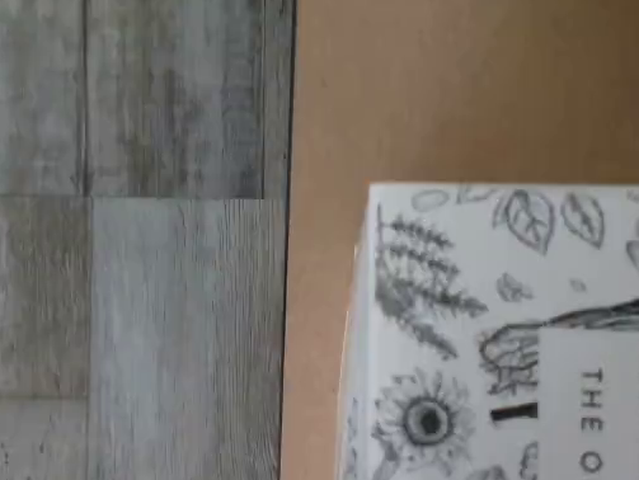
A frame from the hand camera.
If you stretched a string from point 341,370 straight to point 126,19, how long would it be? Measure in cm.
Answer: About 21.3 centimeters.
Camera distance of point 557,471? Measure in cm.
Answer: About 10.8 centimeters.
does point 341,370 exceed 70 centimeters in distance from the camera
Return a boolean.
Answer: False
